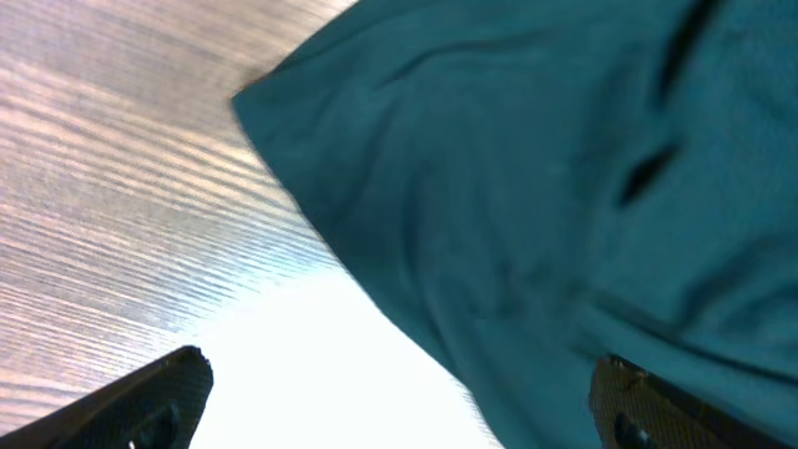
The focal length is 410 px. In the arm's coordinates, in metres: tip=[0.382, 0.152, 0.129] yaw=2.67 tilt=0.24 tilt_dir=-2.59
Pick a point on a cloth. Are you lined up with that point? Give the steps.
Cloth: at (528, 151)
Where the gripper would land: (368, 226)
Gap right in the picture ≈ 0.088 m
Gap up in the picture ≈ 0.041 m
Picture right, in the arm's axes = (cos(yaw), sin(yaw)) = (cos(2.67), sin(2.67)) = (-0.891, 0.454)
Picture up, in the arm's axes = (-sin(yaw), cos(yaw)) = (-0.454, -0.891)
Move = gap right × picture right + gap up × picture up = 0.088 × (-0.891, 0.454) + 0.041 × (-0.454, -0.891) = (-0.097, 0.003) m
Goal = tip + move = (0.382, 0.152) + (-0.097, 0.003) = (0.285, 0.155) m
Length of the move = √((-0.097)² + 0.003²) = 0.097 m
Lined up (within 0.02 m)? 0.097 ≥ 0.02, so no
